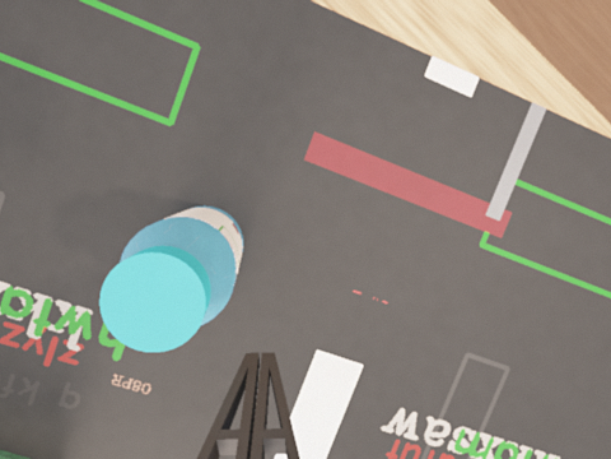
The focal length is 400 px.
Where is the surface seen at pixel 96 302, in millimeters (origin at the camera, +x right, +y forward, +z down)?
(-119, 229, 42)

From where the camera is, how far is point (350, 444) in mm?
257

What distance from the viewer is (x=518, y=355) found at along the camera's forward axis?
0.263 m

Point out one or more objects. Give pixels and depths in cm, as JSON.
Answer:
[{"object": "bottle", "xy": [172, 279], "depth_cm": 11.8}]

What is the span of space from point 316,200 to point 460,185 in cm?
8.8

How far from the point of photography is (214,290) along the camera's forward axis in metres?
0.139

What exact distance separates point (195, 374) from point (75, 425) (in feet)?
0.244

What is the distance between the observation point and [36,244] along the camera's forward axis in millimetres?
221

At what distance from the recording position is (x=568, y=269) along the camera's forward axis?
260mm

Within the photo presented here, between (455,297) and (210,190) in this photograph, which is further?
(455,297)

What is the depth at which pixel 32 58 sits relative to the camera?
0.690 ft

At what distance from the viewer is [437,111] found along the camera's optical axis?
0.238 m

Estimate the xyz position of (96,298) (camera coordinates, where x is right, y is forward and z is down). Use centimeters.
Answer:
(-11.9, 22.8, 3.9)

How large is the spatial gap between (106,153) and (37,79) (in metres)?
0.050

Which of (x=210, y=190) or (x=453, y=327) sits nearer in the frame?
(x=210, y=190)

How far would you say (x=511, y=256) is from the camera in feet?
0.833

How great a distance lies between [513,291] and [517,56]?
5.62 inches
